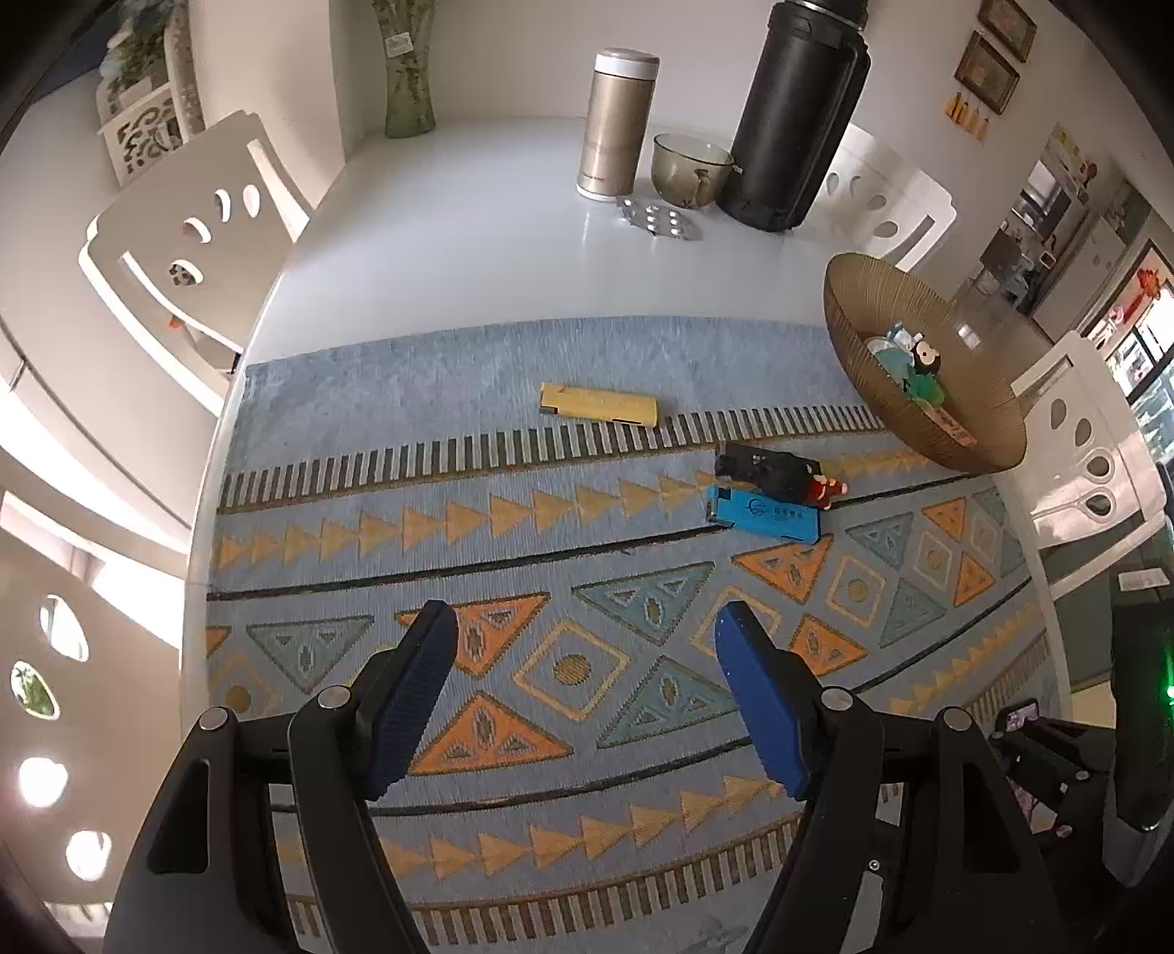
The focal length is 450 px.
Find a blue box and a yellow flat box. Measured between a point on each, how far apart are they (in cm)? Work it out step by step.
Blue box: pixel (764, 512), depth ≈ 26.7 cm
Yellow flat box: pixel (599, 402), depth ≈ 29.3 cm
Offset across the image ≈ 12.5 cm
Depth offset = 29.3 - 26.7 = 2.6 cm
Distance = √(offset across the image² + depth offset²) = √(12.5² + 2.6²) = 12.8 cm
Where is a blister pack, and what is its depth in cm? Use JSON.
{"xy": [661, 219], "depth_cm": 44.8}
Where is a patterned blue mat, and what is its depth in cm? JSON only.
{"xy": [514, 588], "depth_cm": 24.0}
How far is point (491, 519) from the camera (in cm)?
25.7
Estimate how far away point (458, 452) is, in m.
0.27
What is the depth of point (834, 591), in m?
0.26
